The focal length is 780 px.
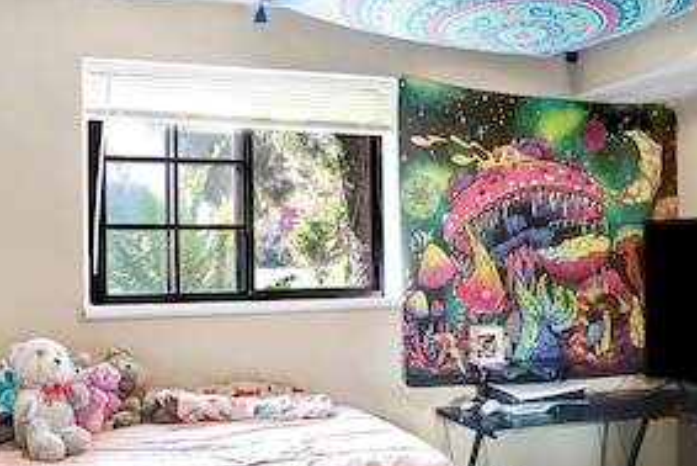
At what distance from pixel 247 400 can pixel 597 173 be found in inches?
74.6

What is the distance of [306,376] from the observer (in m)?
3.15

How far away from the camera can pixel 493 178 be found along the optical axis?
3.41m

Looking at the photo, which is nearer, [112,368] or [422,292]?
[112,368]

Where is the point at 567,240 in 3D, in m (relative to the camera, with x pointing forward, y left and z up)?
(3.47, -0.99, -0.04)

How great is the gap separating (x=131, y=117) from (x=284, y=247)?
0.79m

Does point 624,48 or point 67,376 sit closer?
point 67,376

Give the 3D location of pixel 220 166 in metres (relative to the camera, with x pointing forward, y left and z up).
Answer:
(3.25, 0.52, 0.27)

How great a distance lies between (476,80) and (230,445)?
195cm

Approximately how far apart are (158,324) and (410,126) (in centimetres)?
130

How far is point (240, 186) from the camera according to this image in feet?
10.7

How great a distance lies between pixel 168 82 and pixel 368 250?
106 centimetres

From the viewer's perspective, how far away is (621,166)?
359cm

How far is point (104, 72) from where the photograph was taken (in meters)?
3.02

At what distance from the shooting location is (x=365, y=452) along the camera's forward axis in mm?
2163

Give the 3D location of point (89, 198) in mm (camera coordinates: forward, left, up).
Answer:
(3037, 977, 125)

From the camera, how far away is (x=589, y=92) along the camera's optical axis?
350 cm

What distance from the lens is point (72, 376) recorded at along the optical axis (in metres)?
2.64

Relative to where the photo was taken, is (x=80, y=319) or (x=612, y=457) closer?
(x=80, y=319)

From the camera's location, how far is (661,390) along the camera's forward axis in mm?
3163

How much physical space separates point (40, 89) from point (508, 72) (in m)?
1.94
